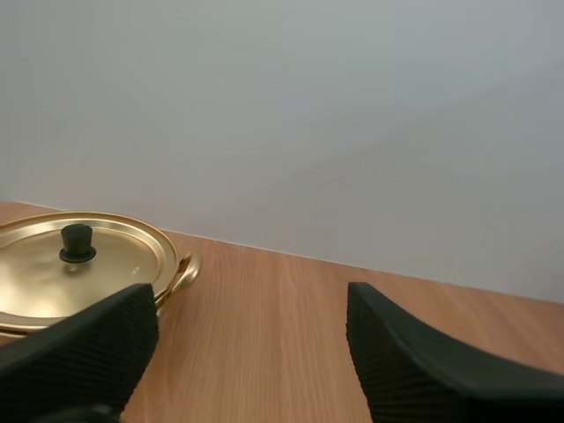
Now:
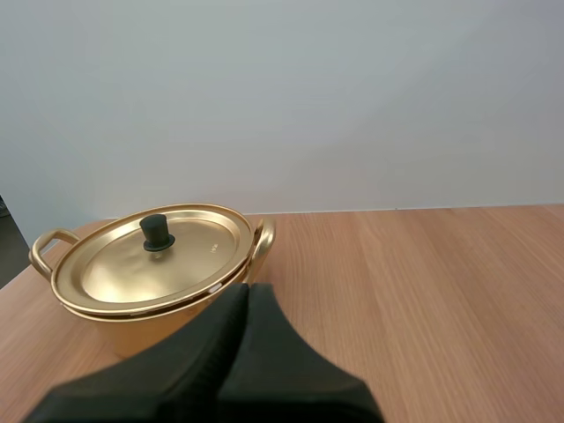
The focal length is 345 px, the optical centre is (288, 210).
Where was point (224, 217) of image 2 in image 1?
[152, 238]
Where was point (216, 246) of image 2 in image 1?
[137, 269]
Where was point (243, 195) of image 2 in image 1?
[177, 213]
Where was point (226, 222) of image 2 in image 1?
[153, 244]
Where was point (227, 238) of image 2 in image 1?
[151, 261]
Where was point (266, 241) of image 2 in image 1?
[190, 276]
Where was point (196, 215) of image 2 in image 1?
[124, 229]
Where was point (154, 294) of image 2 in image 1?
[59, 312]
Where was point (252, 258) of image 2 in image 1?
[172, 290]
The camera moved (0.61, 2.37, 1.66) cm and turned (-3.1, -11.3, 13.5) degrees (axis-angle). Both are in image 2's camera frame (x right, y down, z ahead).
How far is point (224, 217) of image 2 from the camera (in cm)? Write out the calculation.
Match in image 1: (152, 238)
Lens distortion: small
Corrected for the turn = (152, 238) rotated by (3.1, 11.3, -13.5) degrees = (233, 240)
Shift in y = 240 - 217 = 23 px
Pixels from centre = 240 - 210 = 30 px
Depth = (focal length × move down - pixels from centre × move ahead) / shift = (345 × 2.37 - 30 × 1.66) / 23 = (817.65 - 49.8) / 23 = 767.85 / 23 = 33.4 cm
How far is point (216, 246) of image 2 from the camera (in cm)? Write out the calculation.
Match in image 1: (137, 269)
Lens distortion: small
Corrected for the turn = (137, 269) rotated by (3.1, 11.3, -13.5) degrees = (227, 271)
Shift in y = 271 - 246 = 25 px
Pixels from centre = 271 - 210 = 61 px
Depth = (focal length × move down - pixels from centre × move ahead) / shift = (345 × 2.37 - 61 × 1.66) / 25 = (817.65 - 101.26) / 25 = 716.39 / 25 = 28.7 cm
